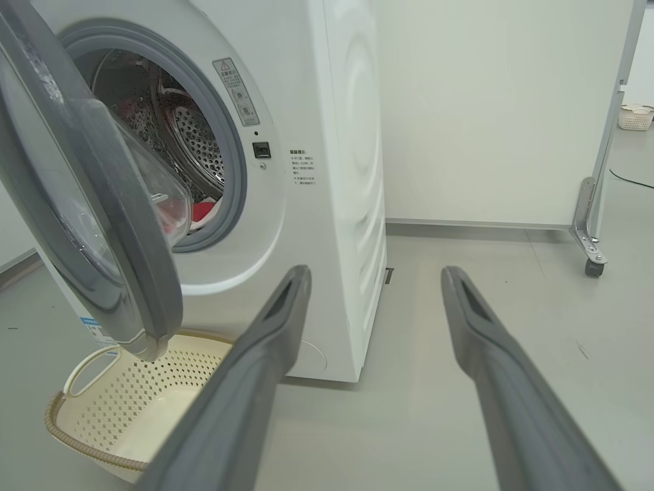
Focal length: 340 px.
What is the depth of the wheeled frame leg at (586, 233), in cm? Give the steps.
Real size ≈ 25.2 cm
Endpoints: (580, 187), (593, 276)
Size in pixels = √((593 - 580)² + (276 - 187)²) = 90 px
Distance = focal length · real size / size in pixels = 340 · 25.2 / 90 = 95.2 cm
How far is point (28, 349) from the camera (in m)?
0.79
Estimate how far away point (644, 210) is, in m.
1.23
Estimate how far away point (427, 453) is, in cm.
54.7
